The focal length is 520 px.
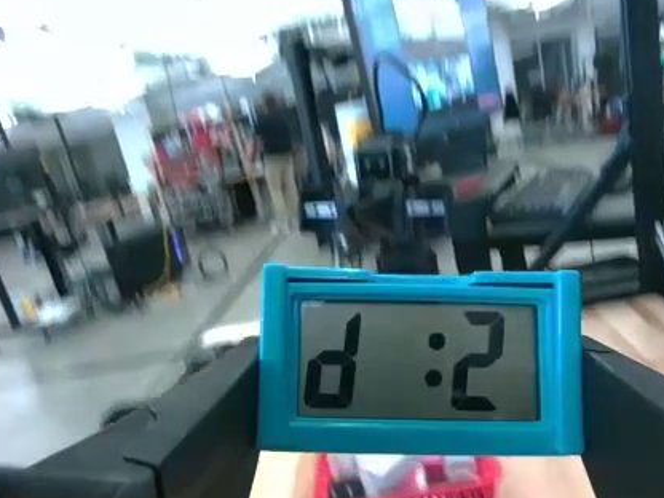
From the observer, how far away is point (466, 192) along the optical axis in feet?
3.518

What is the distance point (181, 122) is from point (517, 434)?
4.968 meters

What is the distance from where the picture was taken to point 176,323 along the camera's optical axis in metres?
3.650

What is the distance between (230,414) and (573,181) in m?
1.225

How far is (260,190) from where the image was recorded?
4.888 meters

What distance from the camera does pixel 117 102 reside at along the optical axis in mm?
4621

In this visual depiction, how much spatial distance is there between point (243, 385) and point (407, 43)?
3.912 feet

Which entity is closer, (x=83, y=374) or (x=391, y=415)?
(x=391, y=415)

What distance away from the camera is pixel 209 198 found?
489.4 cm

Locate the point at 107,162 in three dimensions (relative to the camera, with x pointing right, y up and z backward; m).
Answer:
(-1.963, 0.759, -4.718)

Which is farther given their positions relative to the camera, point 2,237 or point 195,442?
point 2,237

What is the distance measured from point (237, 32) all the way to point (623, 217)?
13.810ft

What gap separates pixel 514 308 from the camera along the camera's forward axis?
0.307ft

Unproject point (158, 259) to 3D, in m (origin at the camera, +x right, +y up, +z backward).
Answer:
(-1.287, -0.083, -3.966)

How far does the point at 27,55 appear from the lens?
4.465 metres

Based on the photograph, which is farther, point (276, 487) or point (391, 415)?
point (276, 487)

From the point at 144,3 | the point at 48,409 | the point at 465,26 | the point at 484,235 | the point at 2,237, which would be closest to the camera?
the point at 484,235

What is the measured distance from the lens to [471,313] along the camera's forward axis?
0.308 ft

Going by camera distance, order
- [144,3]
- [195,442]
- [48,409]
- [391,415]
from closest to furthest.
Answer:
[195,442] < [391,415] < [48,409] < [144,3]

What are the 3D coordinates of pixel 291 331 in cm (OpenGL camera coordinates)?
(-0.7, -1.5, -9.5)

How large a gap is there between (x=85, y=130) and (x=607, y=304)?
4772 millimetres

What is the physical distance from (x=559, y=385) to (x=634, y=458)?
0.017m

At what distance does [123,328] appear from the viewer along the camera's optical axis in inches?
150.09
